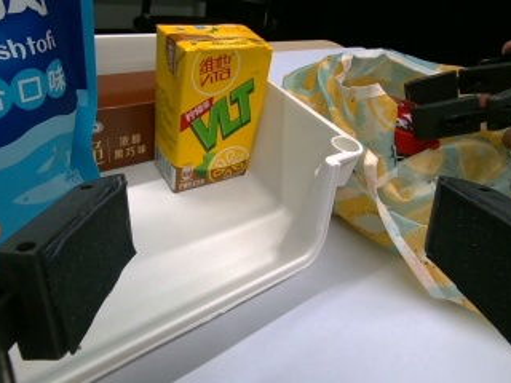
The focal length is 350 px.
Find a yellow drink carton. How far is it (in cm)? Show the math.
Pixel: (213, 102)
Opposite edges: (213, 26), (213, 182)
Apparent size = 182 - 26 = 156 px
Actual size ≈ 11.0 cm
Distance from the camera = focal length * actual size / apparent size = 350 * 11.0 / 156 = 24.7 cm
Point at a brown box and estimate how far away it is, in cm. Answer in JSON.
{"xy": [125, 120], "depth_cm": 24.4}
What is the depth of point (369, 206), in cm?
22.7
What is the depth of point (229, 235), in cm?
23.8
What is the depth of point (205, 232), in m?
0.236
